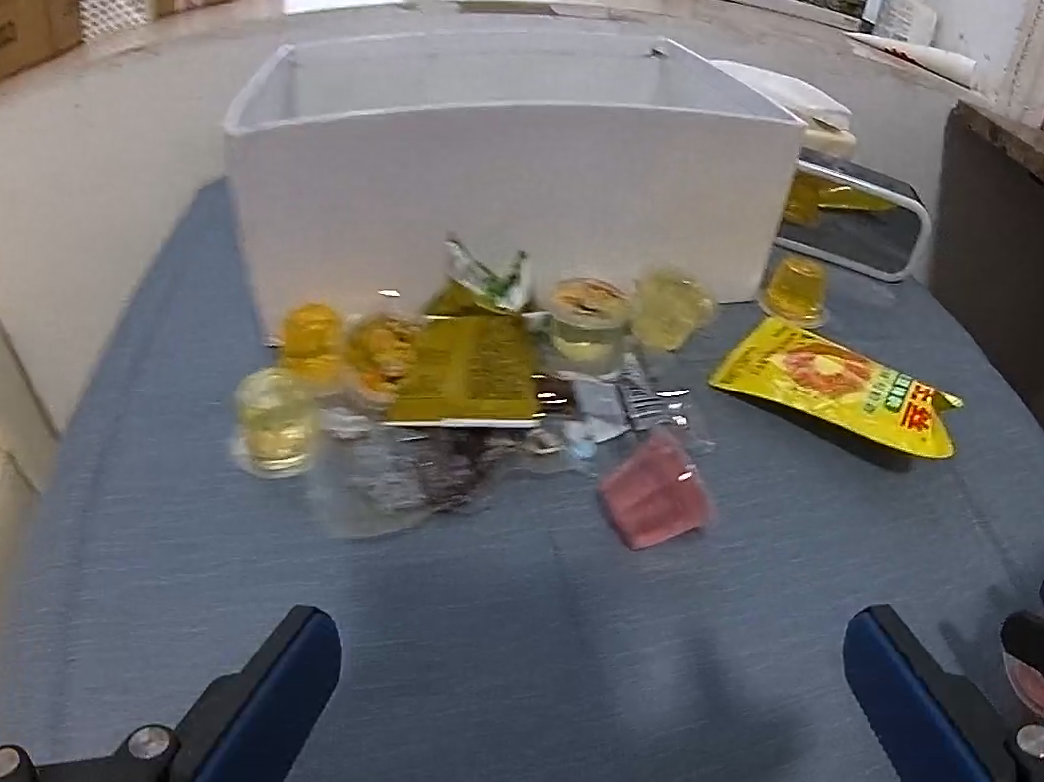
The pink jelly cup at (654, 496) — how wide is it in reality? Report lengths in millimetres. Close to 38 millimetres.
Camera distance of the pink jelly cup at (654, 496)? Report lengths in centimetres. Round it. Estimated at 23 centimetres.
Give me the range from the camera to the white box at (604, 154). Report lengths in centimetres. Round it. 27 centimetres from the camera.
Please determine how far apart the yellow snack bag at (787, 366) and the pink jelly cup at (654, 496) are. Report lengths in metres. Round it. Estimated: 0.12 metres.
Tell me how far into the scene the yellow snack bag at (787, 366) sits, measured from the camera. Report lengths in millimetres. About 306 millimetres from the camera.
